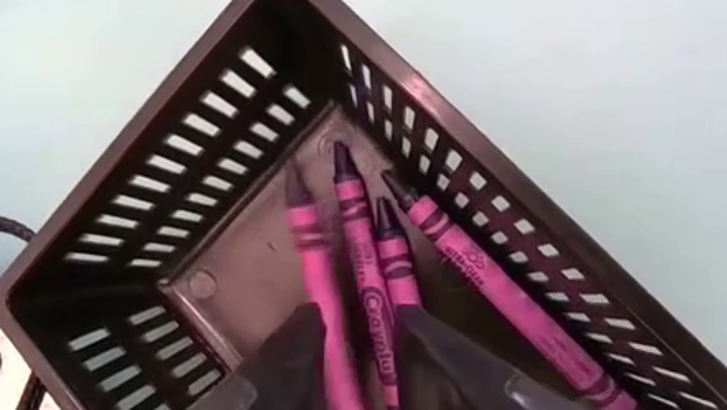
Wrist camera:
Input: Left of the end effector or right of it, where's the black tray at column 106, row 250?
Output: left
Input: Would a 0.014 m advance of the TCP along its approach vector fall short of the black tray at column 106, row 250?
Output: yes
